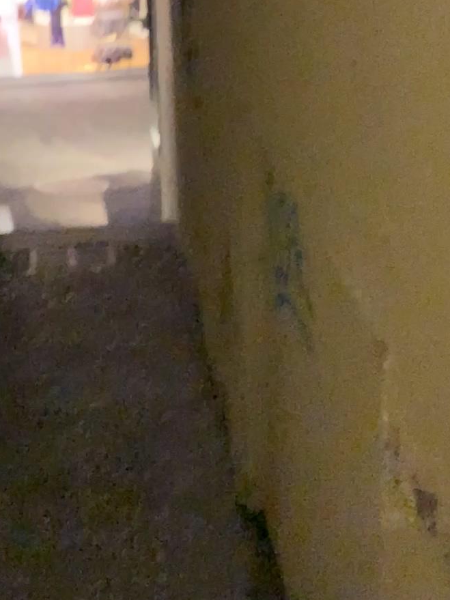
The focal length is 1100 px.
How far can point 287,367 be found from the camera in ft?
9.82

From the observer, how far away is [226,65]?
3742 mm

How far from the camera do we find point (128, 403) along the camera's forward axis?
4.75m

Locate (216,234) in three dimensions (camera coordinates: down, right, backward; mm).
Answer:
(-293, -39, -4875)

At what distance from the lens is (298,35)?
216 cm

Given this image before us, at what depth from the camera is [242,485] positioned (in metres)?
3.93

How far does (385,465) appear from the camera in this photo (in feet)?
5.86

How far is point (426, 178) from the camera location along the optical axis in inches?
57.5

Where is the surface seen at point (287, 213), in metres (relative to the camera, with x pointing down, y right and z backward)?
(-0.21, 0.16, -2.70)

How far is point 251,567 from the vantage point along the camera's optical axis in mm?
3617

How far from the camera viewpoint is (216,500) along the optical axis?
3983mm
